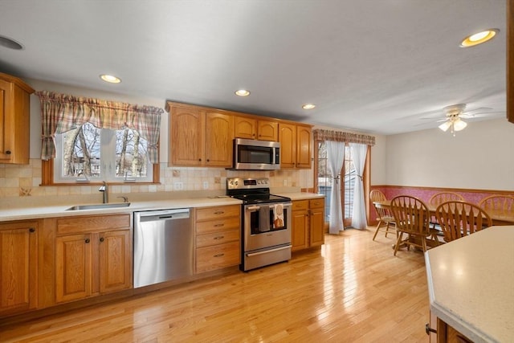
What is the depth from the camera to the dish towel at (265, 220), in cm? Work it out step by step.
Opposite edges: (263, 204), (264, 231)
True span parallel to the image plane: about 35.7 cm
Apparent span = sqrt((264 - 263)^2 + (231 - 204)^2) = 27 px
Focal length: about 210 px
Depth = focal length * true span / apparent span = 210 * 35.7 / 27 = 277.7 cm
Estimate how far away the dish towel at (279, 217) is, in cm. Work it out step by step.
Opposite edges: (278, 204), (279, 228)
True span parallel to the image plane: about 33.3 cm
Apparent span = sqrt((279 - 278)^2 + (228 - 204)^2) = 24 px
Depth = focal length * true span / apparent span = 210 * 33.3 / 24 = 291.4 cm
